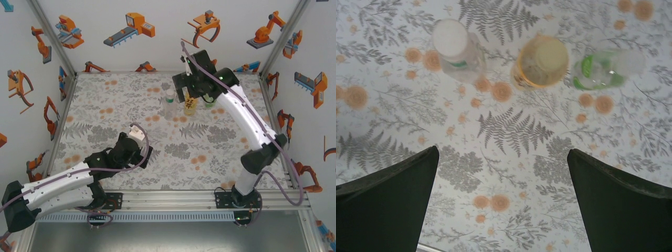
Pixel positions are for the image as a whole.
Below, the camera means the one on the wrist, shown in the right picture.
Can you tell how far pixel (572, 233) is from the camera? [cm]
46.3 cm

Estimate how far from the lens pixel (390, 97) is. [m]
0.411 m

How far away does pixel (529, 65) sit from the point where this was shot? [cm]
23.6 cm

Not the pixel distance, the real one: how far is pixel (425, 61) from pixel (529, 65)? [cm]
25.8 cm

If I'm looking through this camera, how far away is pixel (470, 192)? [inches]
17.4 in

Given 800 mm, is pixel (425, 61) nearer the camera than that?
Yes

